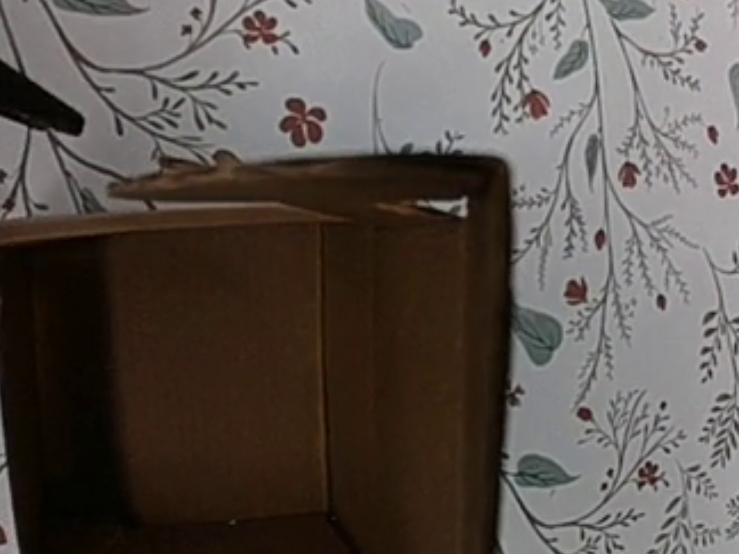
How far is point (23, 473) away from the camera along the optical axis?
208mm

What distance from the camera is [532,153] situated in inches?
11.69

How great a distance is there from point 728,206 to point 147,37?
261 mm

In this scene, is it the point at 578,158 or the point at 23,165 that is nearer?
the point at 23,165

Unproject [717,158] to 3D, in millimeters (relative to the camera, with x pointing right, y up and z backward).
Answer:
(158, 58, -332)

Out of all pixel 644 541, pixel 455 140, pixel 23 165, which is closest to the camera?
pixel 23 165

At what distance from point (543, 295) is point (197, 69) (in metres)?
0.16

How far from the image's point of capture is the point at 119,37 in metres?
0.24

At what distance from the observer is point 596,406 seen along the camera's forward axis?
1.040 feet

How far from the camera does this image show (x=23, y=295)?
0.22 meters

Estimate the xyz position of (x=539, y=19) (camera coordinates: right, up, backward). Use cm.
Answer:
(6.5, 10.3, -29.4)

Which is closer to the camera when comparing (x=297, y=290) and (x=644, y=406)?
(x=297, y=290)

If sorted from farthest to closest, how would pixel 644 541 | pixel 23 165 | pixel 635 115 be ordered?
1. pixel 644 541
2. pixel 635 115
3. pixel 23 165

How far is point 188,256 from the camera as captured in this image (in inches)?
9.70

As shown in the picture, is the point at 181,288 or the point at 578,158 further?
the point at 578,158

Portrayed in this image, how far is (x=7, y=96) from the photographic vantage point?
11.3 centimetres

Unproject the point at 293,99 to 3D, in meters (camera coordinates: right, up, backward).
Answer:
(-0.027, 0.061, -0.263)

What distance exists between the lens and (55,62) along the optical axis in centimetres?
23.4

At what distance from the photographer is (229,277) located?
25.0cm

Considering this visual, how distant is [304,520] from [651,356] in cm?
17.2

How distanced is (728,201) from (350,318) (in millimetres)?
207

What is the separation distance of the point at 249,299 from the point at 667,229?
18.5cm

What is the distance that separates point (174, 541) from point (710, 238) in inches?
10.29
